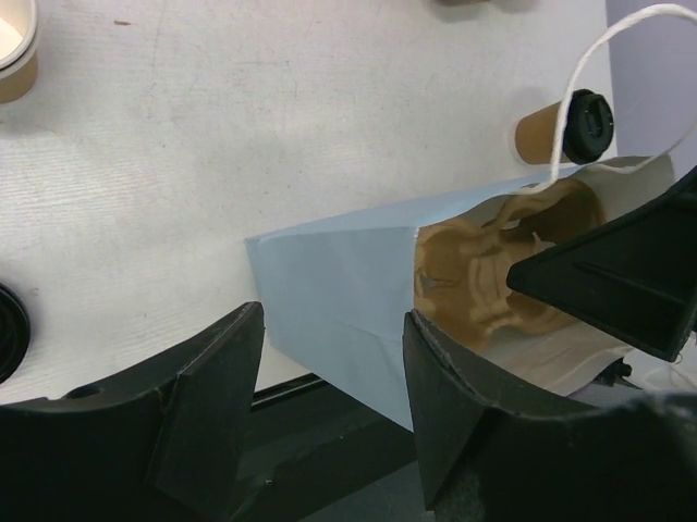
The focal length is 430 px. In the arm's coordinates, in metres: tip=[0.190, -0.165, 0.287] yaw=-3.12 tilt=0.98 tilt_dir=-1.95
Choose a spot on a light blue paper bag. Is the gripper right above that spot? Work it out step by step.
Light blue paper bag: pixel (334, 276)
Where the gripper would land: (193, 280)
Error right in the picture: about 0.047 m
Error up in the picture: about 0.009 m
Picture right, in the arm's axes = (cos(yaw), sin(yaw)) = (cos(-3.12), sin(-3.12)) = (-1.000, -0.022)
Picture up, in the arm's axes = (-sin(yaw), cos(yaw)) = (0.022, -1.000)
Move = error right * picture right + error up * picture up = 0.047 * (-1.000, -0.022) + 0.009 * (0.022, -1.000) = (-0.047, -0.010) m
New position = tip + move = (0.190, -0.165) + (-0.047, -0.010) = (0.143, -0.175) m
Distance to move = sqrt((-0.047)^2 + (-0.010)^2) = 0.048 m
Lined up (within 0.02 m)? 0.048 >= 0.02, so no
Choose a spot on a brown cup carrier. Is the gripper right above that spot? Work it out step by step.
Brown cup carrier: pixel (463, 263)
Where the gripper would land: (193, 280)
Error right in the picture: about 0.140 m
Error up in the picture: about 0.017 m
Picture right, in the arm's axes = (cos(yaw), sin(yaw)) = (cos(-3.12), sin(-3.12)) = (-1.000, -0.022)
Picture up, in the arm's axes = (-sin(yaw), cos(yaw)) = (0.022, -1.000)
Move = error right * picture right + error up * picture up = 0.140 * (-1.000, -0.022) + 0.017 * (0.022, -1.000) = (-0.140, -0.020) m
New position = tip + move = (0.190, -0.165) + (-0.140, -0.020) = (0.050, -0.185) m
Distance to move = sqrt((-0.140)^2 + (-0.020)^2) = 0.141 m
Lined up (within 0.02 m)? 0.141 >= 0.02, so no
